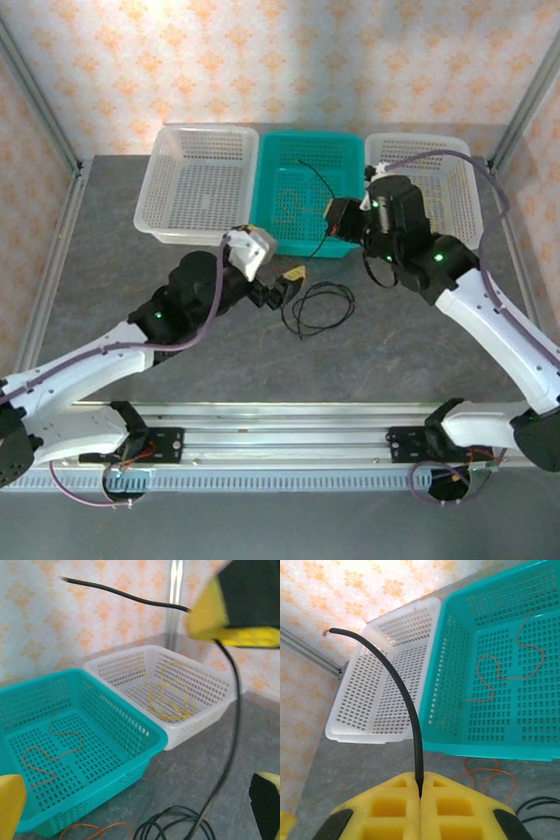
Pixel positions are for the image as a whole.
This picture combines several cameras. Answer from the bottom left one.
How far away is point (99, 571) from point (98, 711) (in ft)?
1.175

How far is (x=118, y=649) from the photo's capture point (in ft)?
2.405

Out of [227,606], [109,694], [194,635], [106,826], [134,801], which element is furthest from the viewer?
[109,694]

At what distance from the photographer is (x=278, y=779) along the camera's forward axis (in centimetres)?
8.3

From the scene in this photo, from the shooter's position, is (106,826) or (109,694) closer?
(106,826)

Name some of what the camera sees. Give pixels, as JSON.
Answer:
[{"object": "teal basket", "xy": [101, 779]}]

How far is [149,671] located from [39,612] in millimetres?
363

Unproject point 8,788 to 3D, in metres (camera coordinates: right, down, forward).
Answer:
(-0.049, 0.033, 0.082)

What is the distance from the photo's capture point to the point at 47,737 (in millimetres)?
518

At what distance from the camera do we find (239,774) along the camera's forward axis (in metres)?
0.449

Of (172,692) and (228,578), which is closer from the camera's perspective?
(228,578)

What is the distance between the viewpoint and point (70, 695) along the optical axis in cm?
59.2

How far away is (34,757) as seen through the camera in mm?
465

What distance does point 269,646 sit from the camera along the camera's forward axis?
0.520ft

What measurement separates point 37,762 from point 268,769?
0.465m

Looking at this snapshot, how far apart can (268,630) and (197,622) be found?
0.045 meters

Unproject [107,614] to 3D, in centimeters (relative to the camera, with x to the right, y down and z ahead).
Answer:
(-9.3, -24.4, 65.1)

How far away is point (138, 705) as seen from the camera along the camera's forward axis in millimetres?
452
